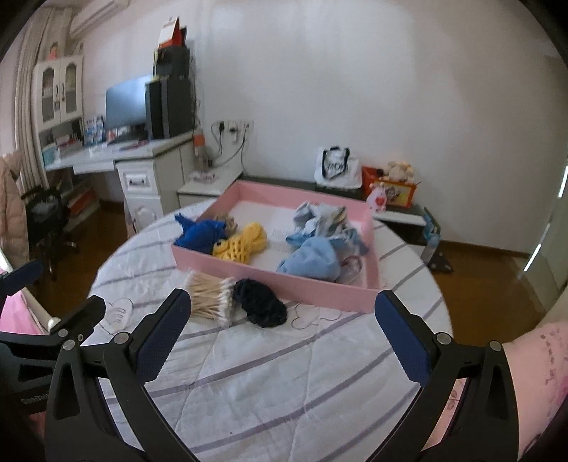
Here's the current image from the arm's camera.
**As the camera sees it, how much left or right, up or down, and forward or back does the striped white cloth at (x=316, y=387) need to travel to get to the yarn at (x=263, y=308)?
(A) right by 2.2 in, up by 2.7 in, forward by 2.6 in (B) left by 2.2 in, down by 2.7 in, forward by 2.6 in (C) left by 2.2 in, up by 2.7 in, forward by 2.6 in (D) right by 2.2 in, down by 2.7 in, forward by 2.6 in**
C

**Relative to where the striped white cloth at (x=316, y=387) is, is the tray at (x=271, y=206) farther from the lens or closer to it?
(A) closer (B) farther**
B

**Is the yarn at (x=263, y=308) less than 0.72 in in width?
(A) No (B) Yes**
A

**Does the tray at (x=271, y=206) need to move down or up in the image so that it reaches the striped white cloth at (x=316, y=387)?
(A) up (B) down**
B

